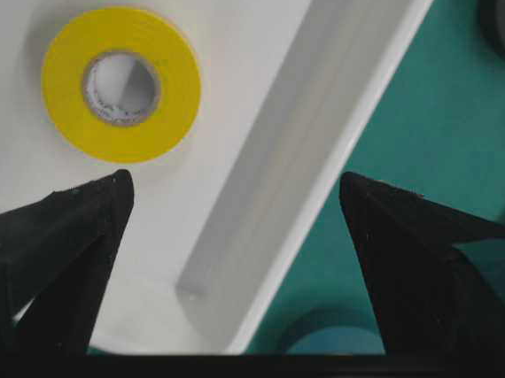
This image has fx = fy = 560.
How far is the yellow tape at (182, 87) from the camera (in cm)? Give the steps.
Physical size ≈ 7.2 cm
Opposite edges: (41, 84), (200, 84)
Apparent size = 200 − 41 = 159 px
Depth = focal length × physical size ÷ apparent size = 560 × 7.2 ÷ 159 = 25.4 cm
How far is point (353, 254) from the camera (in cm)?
30.7
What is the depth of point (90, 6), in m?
0.266
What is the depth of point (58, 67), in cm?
25.4
